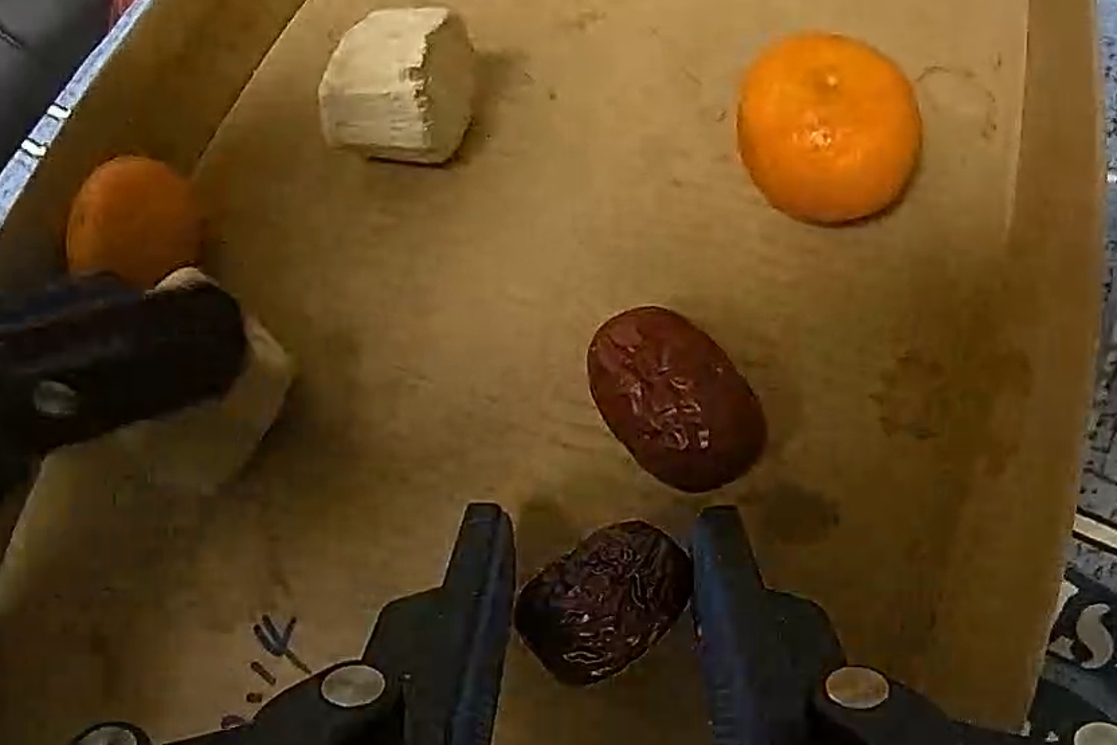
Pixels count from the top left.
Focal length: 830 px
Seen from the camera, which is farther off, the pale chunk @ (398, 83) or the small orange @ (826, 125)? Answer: The pale chunk.
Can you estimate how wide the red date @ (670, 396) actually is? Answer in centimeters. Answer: 2.1 cm.
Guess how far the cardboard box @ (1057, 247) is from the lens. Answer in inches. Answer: 4.5 in.
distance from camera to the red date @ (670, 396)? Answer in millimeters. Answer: 122 mm.
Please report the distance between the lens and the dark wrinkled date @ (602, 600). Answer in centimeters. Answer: 11.3 cm.
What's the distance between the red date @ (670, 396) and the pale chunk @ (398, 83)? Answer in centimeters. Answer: 7.9 cm.
